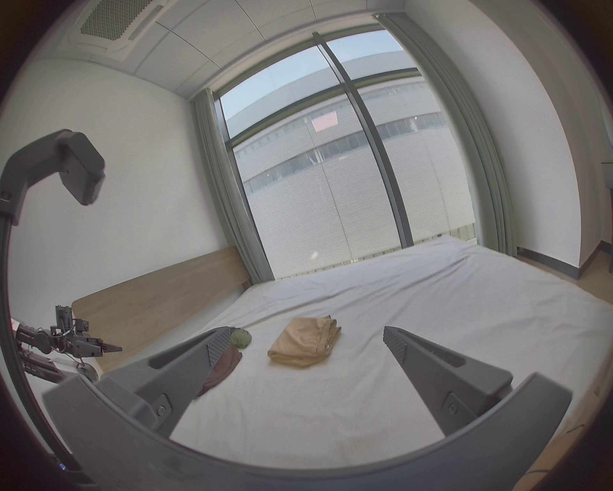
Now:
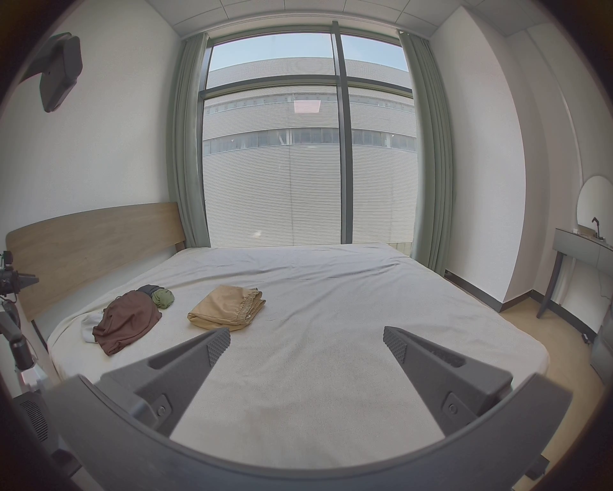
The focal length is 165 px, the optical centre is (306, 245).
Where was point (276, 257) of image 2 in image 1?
[341, 278]
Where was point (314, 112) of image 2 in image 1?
[333, 124]
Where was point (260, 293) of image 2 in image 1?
[334, 321]
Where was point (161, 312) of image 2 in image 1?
[241, 352]
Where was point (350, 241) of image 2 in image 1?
[410, 241]
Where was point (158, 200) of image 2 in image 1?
[218, 248]
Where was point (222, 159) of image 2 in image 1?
[265, 195]
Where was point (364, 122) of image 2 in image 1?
[384, 116]
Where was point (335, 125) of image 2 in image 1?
[358, 128]
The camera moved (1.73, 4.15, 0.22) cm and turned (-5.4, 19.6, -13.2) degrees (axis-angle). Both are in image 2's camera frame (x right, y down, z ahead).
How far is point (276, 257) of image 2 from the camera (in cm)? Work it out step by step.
Match in image 1: (341, 278)
Lens distortion: small
With the camera's turn undone = (341, 278) rotated by (5.4, -19.6, 13.2) degrees = (278, 262)
Shift in y = 262 − 257 = 5 px, too small to triangulate
Depth ≈ 118.2 cm
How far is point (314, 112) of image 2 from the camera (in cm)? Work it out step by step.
Match in image 1: (333, 124)
Lens distortion: too large to triangulate
Depth ≈ 133.2 cm
